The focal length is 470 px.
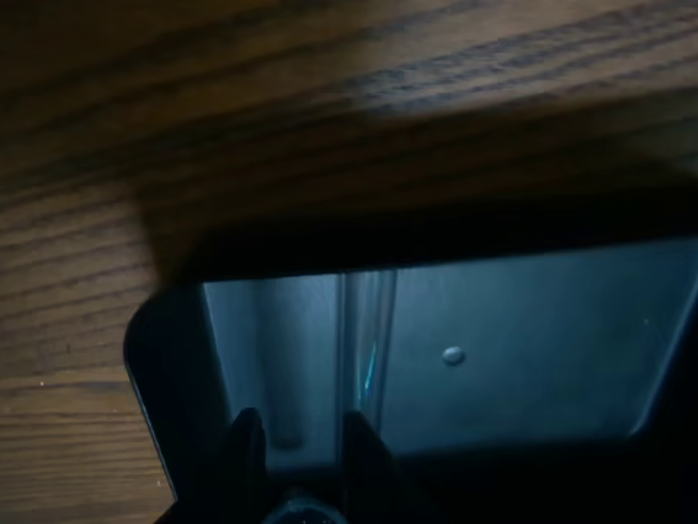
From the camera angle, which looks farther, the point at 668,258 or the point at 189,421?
the point at 668,258

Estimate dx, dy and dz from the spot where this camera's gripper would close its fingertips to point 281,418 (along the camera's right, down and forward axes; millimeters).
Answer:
(-15, 21, 75)

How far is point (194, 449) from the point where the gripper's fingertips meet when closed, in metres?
0.056

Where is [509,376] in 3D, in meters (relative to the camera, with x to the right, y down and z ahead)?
(0.057, 0.041, 0.175)

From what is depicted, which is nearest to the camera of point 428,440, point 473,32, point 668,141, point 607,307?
point 473,32

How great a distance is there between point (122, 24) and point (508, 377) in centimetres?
16.3

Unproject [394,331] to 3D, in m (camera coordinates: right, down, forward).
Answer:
(0.015, 0.023, 0.157)

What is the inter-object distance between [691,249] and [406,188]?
0.095 m

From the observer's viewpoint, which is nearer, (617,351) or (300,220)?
(300,220)

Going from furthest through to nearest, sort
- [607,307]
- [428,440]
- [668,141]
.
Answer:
[428,440] → [607,307] → [668,141]

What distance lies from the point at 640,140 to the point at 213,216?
4.83 inches

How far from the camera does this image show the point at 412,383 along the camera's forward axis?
17.0cm

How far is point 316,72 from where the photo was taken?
118mm

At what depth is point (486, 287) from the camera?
0.153m

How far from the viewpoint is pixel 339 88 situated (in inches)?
4.76

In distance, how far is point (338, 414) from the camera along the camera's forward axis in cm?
17.4

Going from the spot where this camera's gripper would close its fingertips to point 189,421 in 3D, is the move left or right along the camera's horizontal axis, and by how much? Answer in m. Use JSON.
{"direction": "left", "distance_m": 0.036}

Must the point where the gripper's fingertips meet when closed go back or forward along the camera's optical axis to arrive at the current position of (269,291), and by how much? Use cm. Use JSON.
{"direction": "forward", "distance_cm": 4.8}

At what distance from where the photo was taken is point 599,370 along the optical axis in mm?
180

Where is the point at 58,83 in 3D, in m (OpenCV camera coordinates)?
(-0.072, -0.044, 0.110)

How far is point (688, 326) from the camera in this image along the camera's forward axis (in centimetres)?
17.3

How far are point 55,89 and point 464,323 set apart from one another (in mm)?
137

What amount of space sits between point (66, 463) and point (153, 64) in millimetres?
156

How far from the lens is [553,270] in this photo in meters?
0.154

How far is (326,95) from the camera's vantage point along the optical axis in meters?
0.121

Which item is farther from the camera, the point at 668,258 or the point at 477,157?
the point at 668,258

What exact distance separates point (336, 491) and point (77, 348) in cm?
11.4
